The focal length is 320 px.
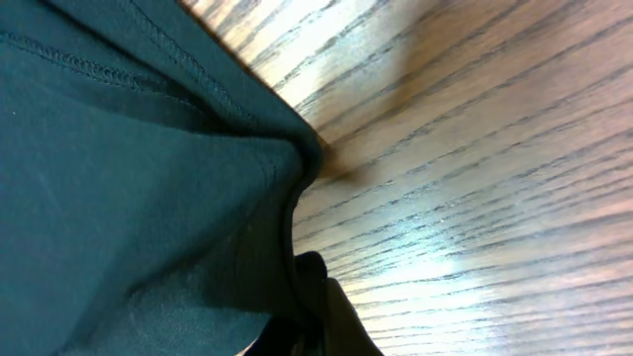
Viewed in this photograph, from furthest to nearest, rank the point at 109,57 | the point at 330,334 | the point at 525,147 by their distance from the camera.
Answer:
the point at 109,57
the point at 525,147
the point at 330,334

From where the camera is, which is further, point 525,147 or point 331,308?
point 525,147

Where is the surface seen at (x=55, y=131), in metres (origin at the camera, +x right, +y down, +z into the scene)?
(-0.118, -0.021, 0.146)

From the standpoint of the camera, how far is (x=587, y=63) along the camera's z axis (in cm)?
8.8

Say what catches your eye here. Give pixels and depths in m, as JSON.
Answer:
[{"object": "cloth", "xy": [118, 178], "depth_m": 0.151}]

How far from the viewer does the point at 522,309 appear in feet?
0.422

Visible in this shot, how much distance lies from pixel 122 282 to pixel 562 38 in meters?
0.224

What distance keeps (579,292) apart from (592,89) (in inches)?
3.02

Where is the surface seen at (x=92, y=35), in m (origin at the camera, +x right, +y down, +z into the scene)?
(-0.084, -0.054, 0.121)

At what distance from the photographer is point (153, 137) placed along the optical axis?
135mm

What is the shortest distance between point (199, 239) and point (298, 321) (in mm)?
101

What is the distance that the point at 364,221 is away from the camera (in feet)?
0.423

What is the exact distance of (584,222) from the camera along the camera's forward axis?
107 mm

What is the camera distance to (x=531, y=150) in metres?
0.101

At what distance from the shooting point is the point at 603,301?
118mm

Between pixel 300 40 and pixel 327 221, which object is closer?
pixel 300 40

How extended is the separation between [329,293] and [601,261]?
0.336 ft

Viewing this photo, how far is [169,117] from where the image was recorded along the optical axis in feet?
0.423
